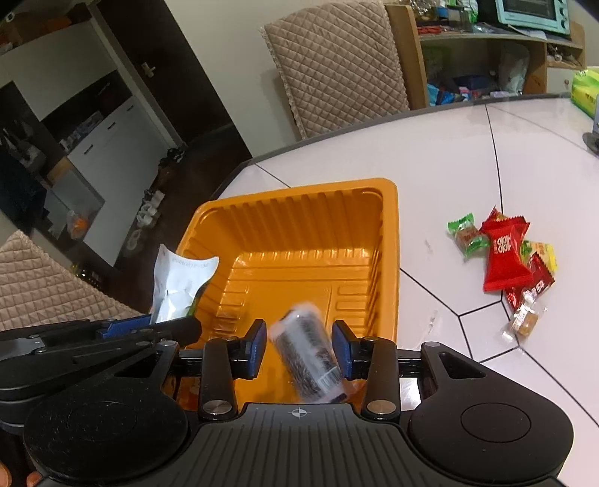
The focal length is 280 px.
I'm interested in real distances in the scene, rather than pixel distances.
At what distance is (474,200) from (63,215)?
91.33 inches

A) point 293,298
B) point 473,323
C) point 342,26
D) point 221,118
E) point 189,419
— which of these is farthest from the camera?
point 221,118

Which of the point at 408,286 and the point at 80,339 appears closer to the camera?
the point at 80,339

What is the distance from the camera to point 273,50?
2.463 ft

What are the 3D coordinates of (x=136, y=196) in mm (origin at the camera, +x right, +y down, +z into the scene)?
(-1402, -538, 2064)

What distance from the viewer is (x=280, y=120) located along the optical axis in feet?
3.936

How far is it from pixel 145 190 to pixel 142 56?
144.1 cm

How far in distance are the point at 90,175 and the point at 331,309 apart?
2160mm

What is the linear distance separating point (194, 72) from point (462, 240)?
9.287 feet

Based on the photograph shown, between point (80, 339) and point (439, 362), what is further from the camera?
point (80, 339)

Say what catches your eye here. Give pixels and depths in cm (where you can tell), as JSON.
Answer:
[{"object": "orange tray", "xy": [389, 240], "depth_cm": 19.4}, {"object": "table", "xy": [431, 161], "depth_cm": 32.2}, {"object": "blurred clear packet", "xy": [309, 352]}]

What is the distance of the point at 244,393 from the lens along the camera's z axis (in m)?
0.229

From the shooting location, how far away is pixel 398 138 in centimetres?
37.3

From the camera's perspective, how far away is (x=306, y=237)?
28.9cm

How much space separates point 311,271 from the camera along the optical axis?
283 mm

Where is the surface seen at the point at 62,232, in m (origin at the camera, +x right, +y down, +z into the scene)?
(-1.748, -0.192, 1.497)

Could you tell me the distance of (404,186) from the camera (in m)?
0.313

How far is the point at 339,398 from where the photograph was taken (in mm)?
178
